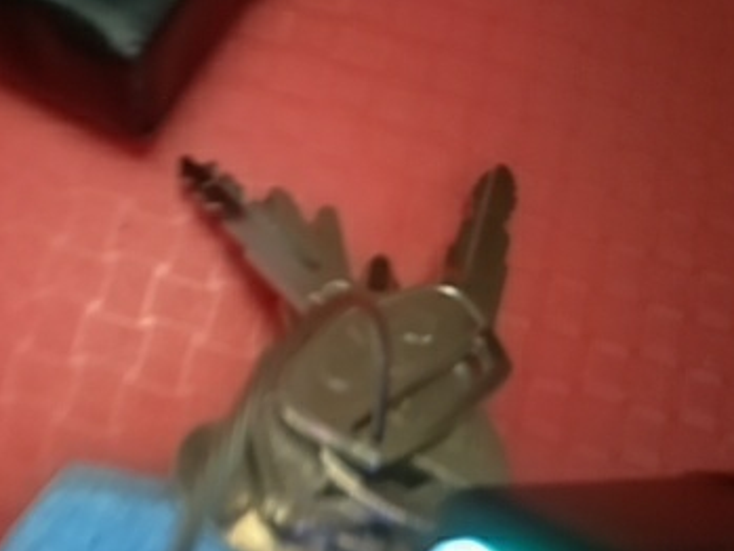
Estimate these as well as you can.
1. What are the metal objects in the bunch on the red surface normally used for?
They are normally used for opening and closing locks.
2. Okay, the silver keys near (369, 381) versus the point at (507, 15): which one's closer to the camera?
Pretty sure it's the silver keys near (369, 381).
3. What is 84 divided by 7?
12
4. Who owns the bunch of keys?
I can't tell who owns the keys from a photo.
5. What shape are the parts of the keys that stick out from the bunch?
They are long and narrow with uneven, toothed edges.
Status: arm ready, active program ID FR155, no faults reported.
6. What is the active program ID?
FR155
